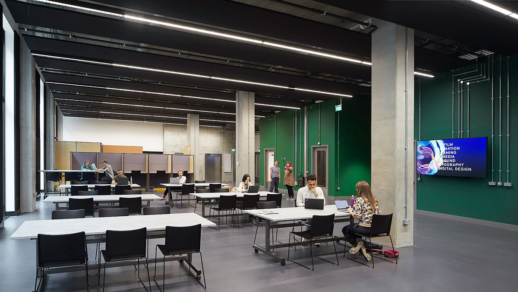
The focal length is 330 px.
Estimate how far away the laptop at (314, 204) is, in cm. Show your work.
Edge pixels: (304, 203), (324, 204)
Real span ≈ 35.6 cm
Span in the image = sqrt((324 - 304)^2 + (204 - 203)^2) = 20 px
Depth = focal length * real span / span in the image = 330 * 35.6 / 20 = 587.4 cm
